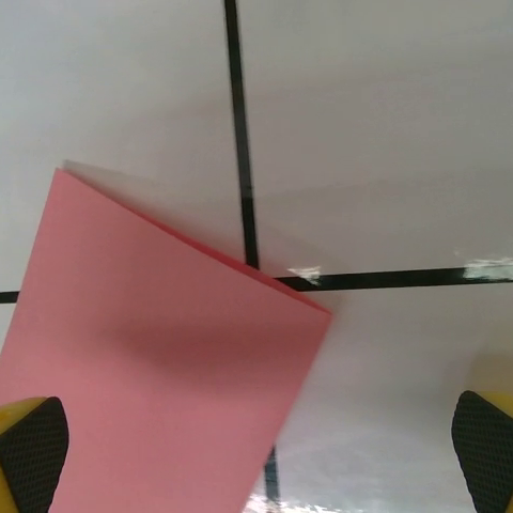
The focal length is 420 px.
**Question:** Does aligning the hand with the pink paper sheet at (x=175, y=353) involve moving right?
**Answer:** no

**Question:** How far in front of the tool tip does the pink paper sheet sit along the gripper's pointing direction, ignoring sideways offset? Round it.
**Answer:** 0.03 m.

